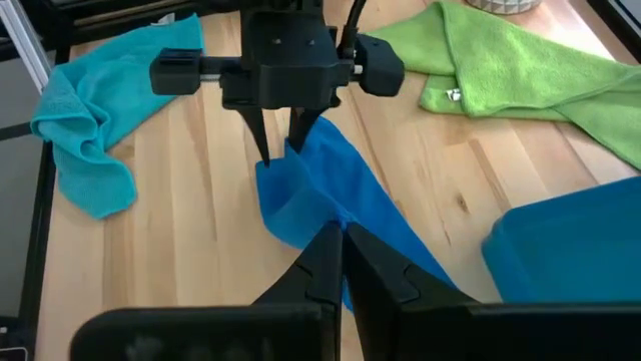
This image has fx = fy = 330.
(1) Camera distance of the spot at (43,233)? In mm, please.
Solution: About 360 millimetres.
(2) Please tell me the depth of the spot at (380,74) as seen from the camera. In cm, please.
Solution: Around 24.7 centimetres.
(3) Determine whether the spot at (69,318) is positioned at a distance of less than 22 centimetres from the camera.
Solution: no
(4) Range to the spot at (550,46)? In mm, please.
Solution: 395 millimetres.
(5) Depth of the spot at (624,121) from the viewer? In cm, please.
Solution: Looks like 35.3 centimetres.
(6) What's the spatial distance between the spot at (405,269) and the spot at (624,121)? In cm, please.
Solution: 42.9 centimetres
